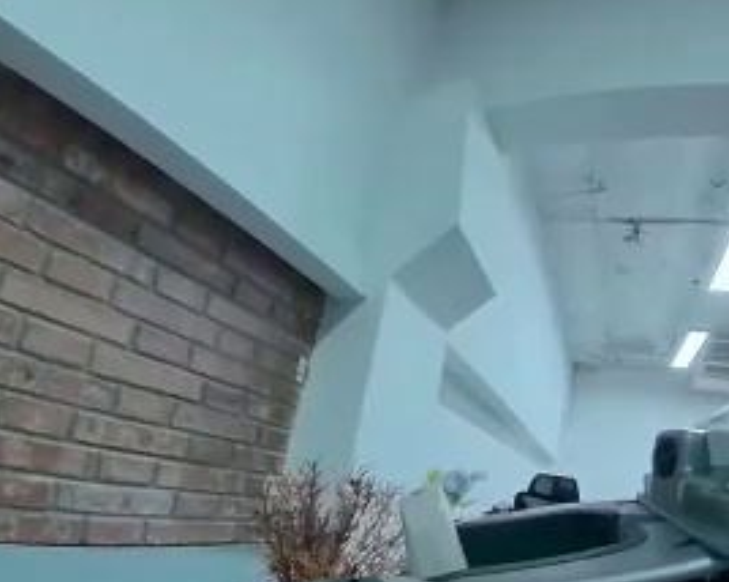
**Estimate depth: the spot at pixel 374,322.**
1.020 metres

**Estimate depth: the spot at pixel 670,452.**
0.145 metres

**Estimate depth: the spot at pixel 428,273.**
1.111 metres

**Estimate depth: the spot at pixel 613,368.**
4.544 metres

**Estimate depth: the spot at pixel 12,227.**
0.507 metres

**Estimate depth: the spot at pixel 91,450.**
0.566 metres

